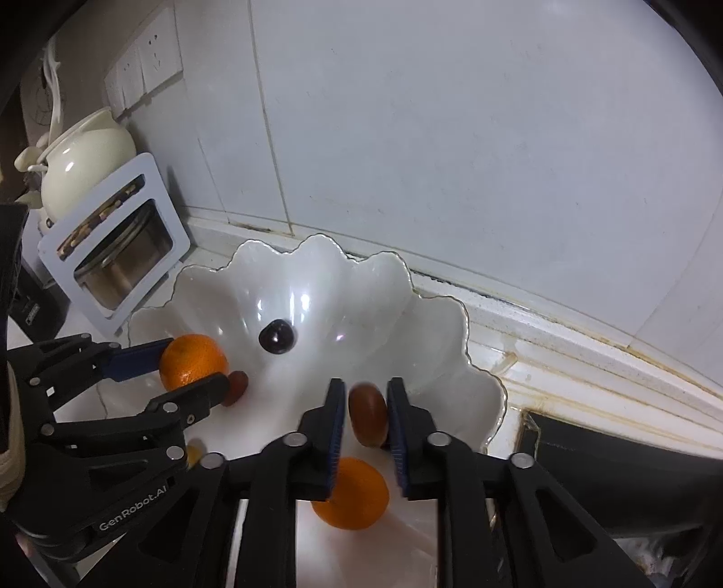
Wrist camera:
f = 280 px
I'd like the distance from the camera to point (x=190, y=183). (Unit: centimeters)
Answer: Around 28.1 centimeters.
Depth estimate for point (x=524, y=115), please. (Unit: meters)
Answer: Depth: 0.105 meters.
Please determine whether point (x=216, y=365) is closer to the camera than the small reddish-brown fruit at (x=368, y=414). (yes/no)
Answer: No.
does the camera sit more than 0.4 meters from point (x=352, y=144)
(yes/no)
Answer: No.
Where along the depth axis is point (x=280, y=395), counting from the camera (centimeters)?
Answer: 20.6 centimeters from the camera.
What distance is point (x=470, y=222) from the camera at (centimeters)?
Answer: It's roughly 17.5 centimeters from the lens.
